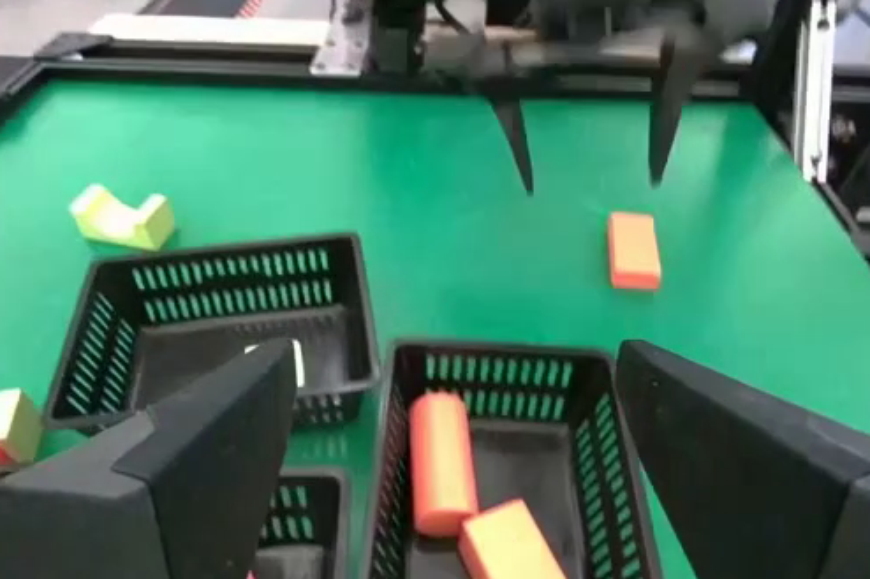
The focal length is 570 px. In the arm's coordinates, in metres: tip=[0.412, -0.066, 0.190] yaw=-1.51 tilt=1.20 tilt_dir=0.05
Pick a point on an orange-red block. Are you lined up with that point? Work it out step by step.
Orange-red block: pixel (502, 548)
Spot straight below the gripper: below the picture
Error right in the picture: about 0.033 m
Error up in the picture: about 0.033 m
Picture right, in the arm's axes = (cos(yaw), sin(yaw)) = (cos(-1.51), sin(-1.51)) = (0.061, -0.998)
Picture up, in the arm's axes = (-sin(yaw), cos(yaw)) = (0.998, 0.061)
Move = error right * picture right + error up * picture up = 0.033 * (0.061, -0.998) + 0.033 * (0.998, 0.061) = (0.035, -0.031) m
New position = tip + move = (0.412, -0.066) + (0.035, -0.031) = (0.447, -0.097) m
Distance to move = sqrt(0.035^2 + (-0.031)^2) = 0.047 m
Lined up (within 0.02 m)? 0.047 >= 0.02, so no
